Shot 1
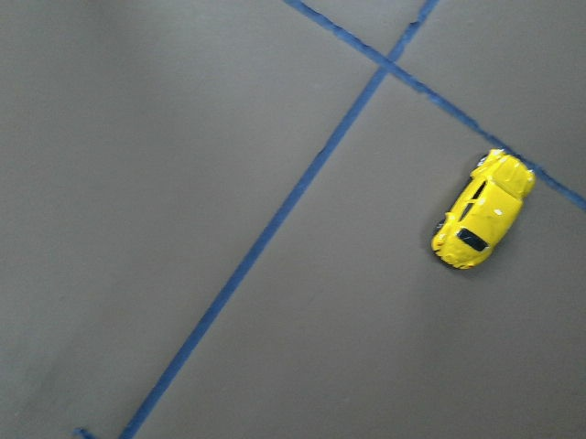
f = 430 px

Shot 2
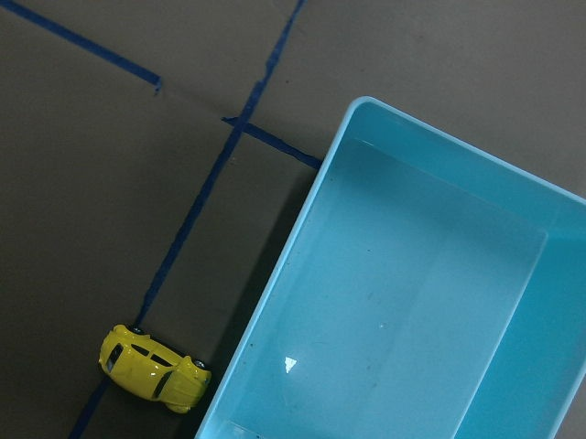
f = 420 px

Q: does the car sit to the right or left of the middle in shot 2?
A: Left
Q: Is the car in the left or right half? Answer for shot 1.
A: Right
